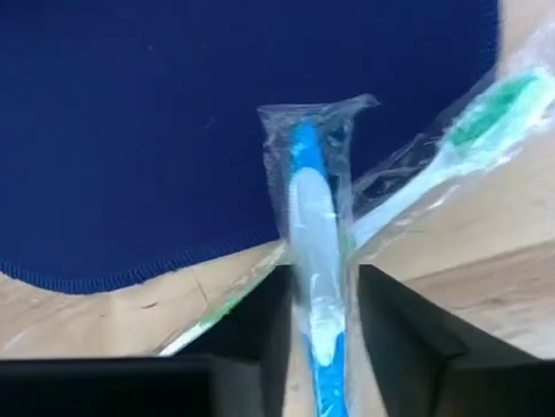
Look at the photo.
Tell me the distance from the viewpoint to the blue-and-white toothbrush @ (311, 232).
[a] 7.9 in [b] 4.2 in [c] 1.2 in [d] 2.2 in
[b] 4.2 in
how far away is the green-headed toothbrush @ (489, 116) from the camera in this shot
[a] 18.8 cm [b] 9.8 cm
[b] 9.8 cm
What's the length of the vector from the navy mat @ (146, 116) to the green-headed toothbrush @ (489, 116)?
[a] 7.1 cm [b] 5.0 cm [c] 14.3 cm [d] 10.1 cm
[d] 10.1 cm
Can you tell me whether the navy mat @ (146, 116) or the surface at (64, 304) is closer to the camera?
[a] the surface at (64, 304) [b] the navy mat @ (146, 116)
[b] the navy mat @ (146, 116)
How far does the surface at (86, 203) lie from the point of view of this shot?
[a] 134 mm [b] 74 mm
[a] 134 mm
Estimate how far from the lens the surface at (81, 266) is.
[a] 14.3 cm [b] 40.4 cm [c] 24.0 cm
[a] 14.3 cm
